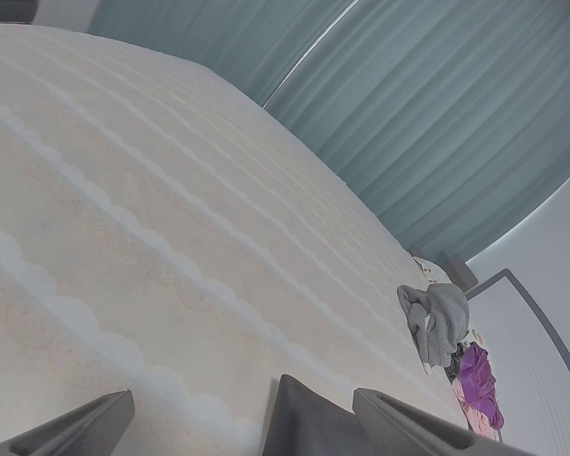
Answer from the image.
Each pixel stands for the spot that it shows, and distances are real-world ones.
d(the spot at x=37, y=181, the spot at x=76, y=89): 19.2 centimetres
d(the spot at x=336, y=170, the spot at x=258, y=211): 129.3 centimetres
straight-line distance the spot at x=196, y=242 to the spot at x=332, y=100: 141.2 centimetres
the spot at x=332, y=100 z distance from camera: 133.4 centimetres
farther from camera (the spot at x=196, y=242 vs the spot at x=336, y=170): the spot at x=336, y=170
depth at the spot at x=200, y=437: 8.3 centimetres
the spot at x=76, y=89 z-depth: 21.2 centimetres
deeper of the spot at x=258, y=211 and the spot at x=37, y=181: the spot at x=258, y=211
